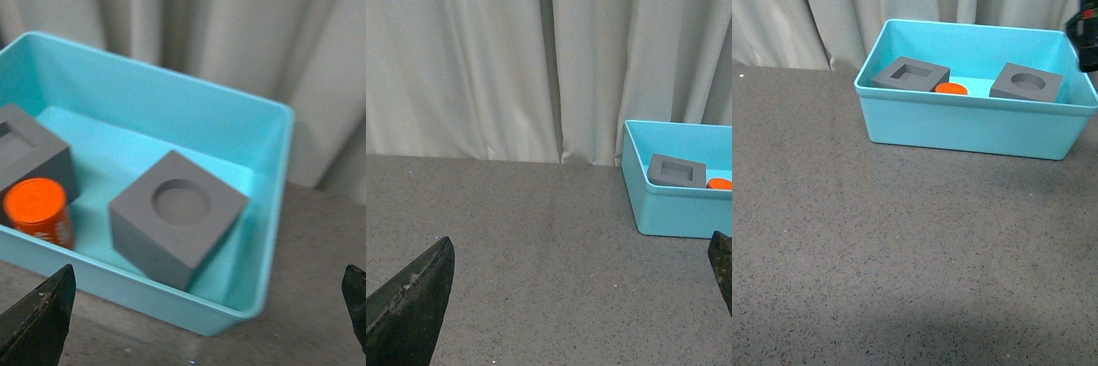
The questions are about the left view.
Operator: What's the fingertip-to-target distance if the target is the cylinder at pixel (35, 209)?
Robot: 0.198 m
